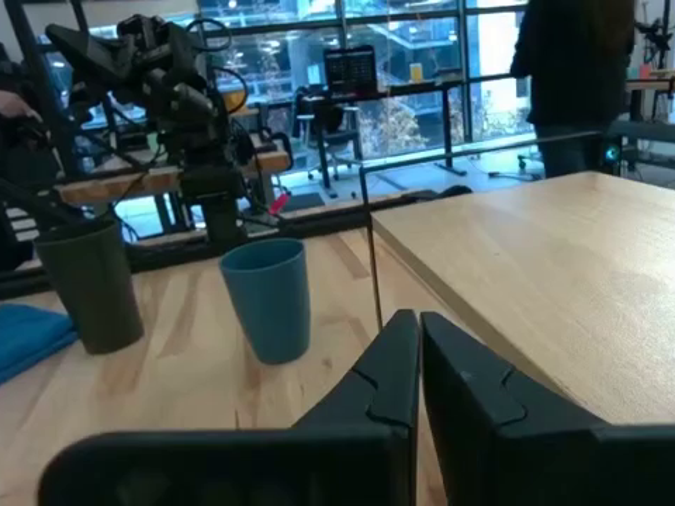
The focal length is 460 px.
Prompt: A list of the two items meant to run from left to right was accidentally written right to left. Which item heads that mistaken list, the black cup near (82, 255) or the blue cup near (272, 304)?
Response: the blue cup

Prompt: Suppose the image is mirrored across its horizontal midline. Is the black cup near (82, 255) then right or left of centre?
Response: left

